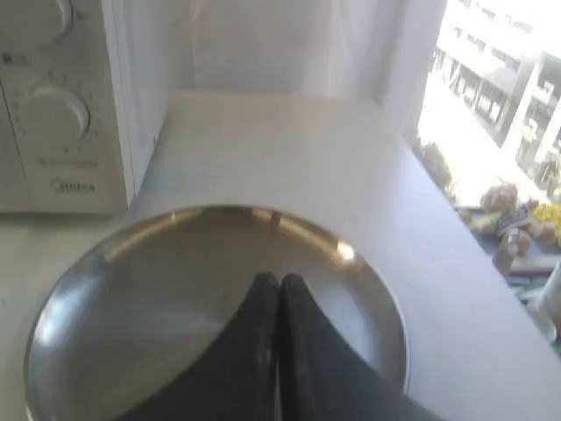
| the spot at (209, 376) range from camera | 69 millimeters |
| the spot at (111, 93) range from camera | 271 millimeters |
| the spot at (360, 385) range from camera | 69 millimeters |
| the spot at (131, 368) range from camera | 217 millimeters |
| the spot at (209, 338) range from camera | 235 millimeters |
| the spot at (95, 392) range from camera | 205 millimeters |
